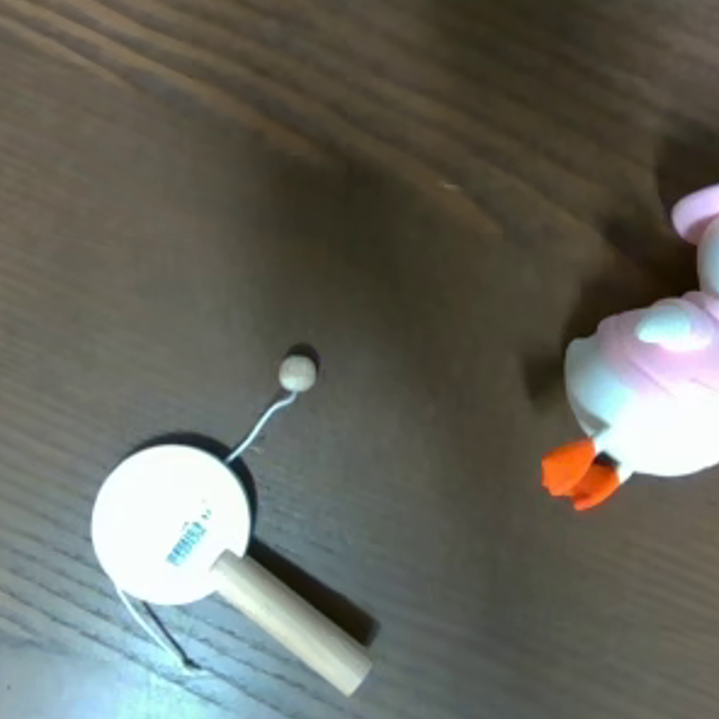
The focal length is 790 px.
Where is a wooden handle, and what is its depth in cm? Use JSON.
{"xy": [258, 593], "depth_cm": 24.8}
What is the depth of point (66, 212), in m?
0.262
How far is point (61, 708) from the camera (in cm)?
25.6
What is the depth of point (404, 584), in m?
0.264
